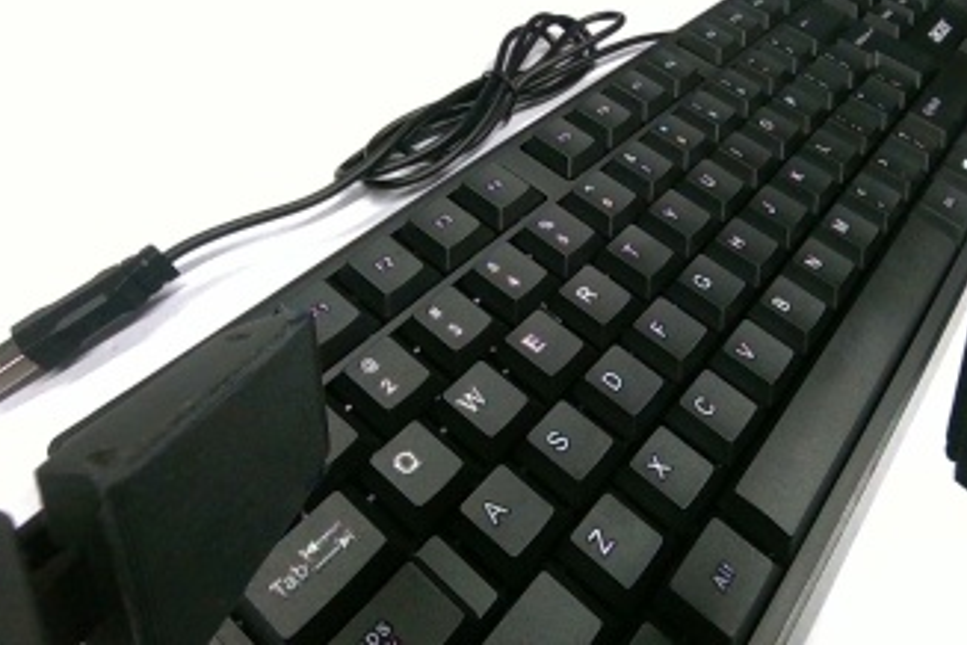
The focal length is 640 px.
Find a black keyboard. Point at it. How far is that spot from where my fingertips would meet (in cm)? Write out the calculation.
Where the fingertips would meet: at (634, 332), depth: about 11.4 cm
Black keyboard: at (628, 326), depth: about 15.5 cm
Forward = object depth - fingertip depth = 15.5 - 11.4 = 4.1 cm
Right of the fingertips: about 0.2 cm
Down from the fingertips: about 0.1 cm
Distance = sqrt(forward^2 + right^2 + down^2) = sqrt(4.1^2 + 0.2^2 + 0.1^2) = 4.1 cm
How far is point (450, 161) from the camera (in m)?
0.199
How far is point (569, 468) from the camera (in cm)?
12.8
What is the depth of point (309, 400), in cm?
8.2
